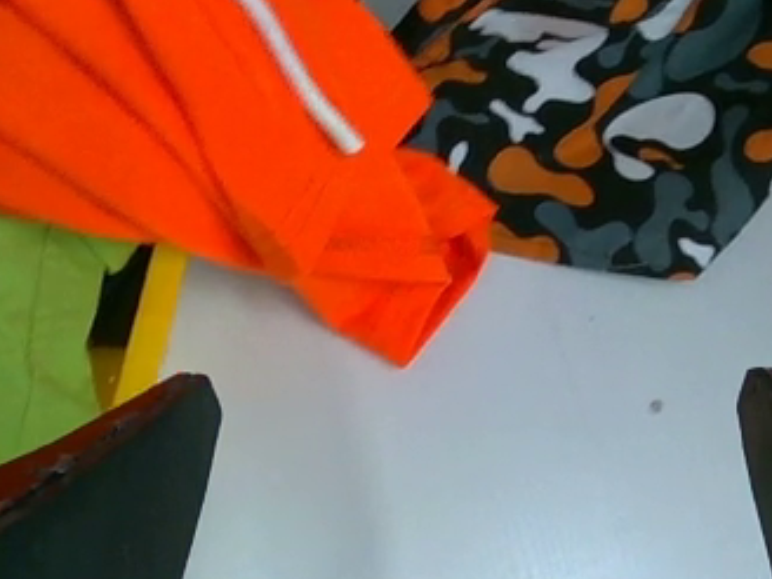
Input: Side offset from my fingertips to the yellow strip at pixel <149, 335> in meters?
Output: 0.112 to the left
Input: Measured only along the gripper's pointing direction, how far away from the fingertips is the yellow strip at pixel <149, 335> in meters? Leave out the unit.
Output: 0.122
